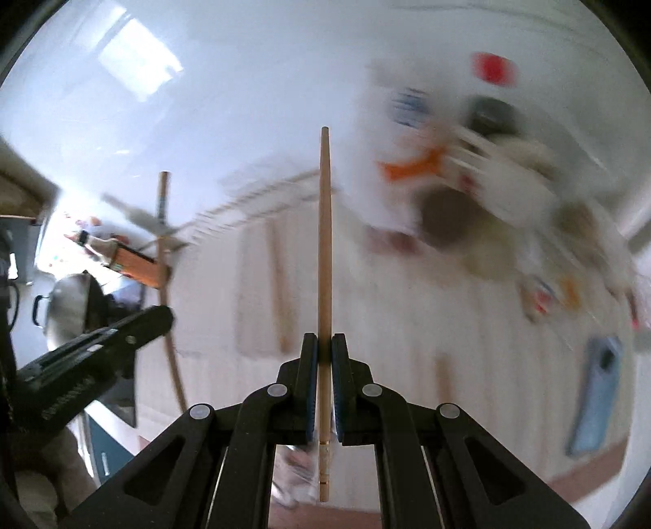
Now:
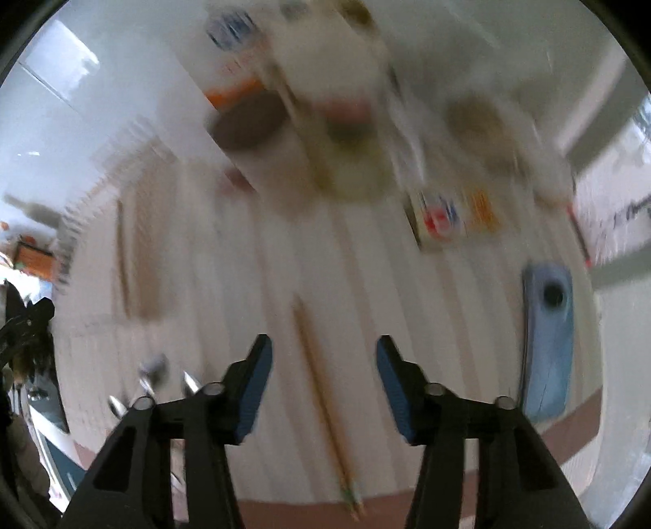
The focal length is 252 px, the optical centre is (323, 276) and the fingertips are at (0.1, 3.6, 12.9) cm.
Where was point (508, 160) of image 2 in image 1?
[594, 256]
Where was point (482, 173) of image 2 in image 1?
[575, 264]
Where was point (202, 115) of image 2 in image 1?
[369, 175]
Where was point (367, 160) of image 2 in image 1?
[501, 247]
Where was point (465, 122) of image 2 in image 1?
[570, 224]
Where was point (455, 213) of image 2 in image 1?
[553, 294]
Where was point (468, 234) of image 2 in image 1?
[559, 311]
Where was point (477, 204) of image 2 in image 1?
[568, 288]
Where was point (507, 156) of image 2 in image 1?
[594, 253]
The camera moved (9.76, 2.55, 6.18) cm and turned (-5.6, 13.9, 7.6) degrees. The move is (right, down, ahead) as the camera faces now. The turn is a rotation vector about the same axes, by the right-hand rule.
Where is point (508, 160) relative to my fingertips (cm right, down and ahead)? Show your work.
Same point in image 1: (594, 256)
Lens distortion: too large to triangulate
Depth ≈ 16.8 cm
Right of the camera ≈ 17.2 cm
Down from the camera ≈ -10.7 cm
From the fingertips = (right, down, depth) - fingertips = (17.2, -10.7, 16.8) - (0.1, 3.6, 12.9) = (17.1, -14.3, 3.9) cm
Between the fingers? no
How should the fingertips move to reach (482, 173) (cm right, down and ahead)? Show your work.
Same point in image 1: (575, 264)
Lens distortion: too large to triangulate
Depth ≈ 18.8 cm
Right of the camera ≈ 15.0 cm
Down from the camera ≈ -9.7 cm
From the fingertips = (right, down, depth) - fingertips = (15.0, -9.7, 18.8) - (0.1, 3.6, 12.9) = (14.9, -13.3, 5.9) cm
Between the fingers? no
